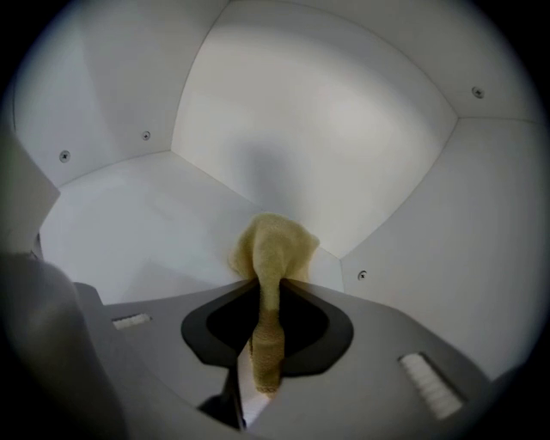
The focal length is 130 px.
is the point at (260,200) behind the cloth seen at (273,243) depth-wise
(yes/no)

yes

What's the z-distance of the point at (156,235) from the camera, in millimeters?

98 millimeters

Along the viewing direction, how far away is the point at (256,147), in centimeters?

16 centimeters

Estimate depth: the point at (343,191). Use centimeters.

16 centimeters

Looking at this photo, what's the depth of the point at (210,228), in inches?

5 inches

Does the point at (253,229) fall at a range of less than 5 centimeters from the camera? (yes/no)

no

